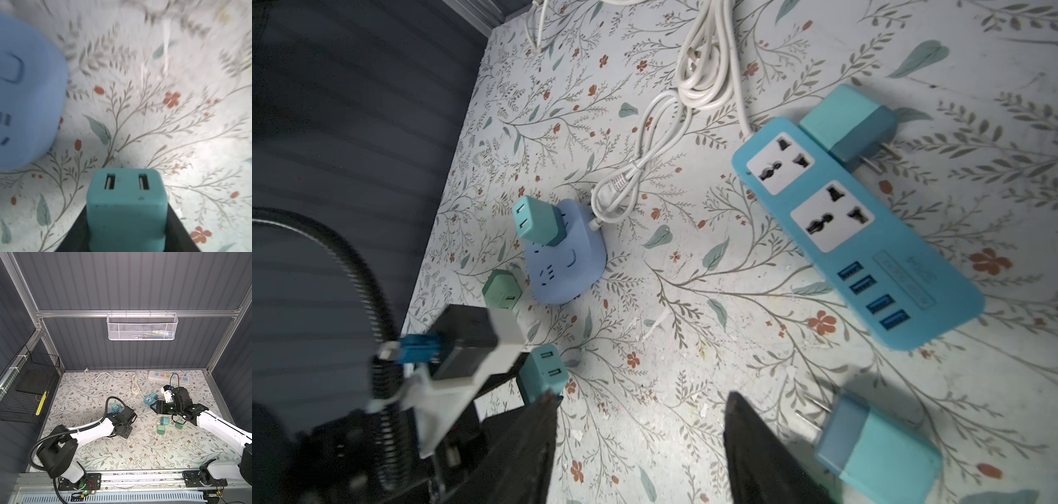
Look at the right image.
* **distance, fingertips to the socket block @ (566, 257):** 23.3 centimeters.
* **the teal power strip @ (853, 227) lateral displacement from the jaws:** 13.3 centimeters right.
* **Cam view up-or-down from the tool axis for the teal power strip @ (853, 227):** Up.
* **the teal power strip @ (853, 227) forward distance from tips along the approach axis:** 9.6 centimeters.
